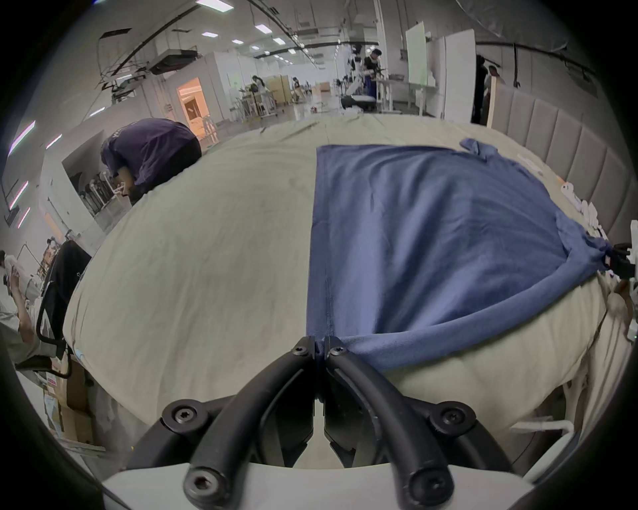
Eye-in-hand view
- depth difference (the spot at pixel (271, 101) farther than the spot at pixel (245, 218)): 413.0 cm
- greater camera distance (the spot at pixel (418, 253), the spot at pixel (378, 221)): the spot at pixel (378, 221)
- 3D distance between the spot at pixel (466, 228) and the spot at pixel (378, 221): 12.1 cm
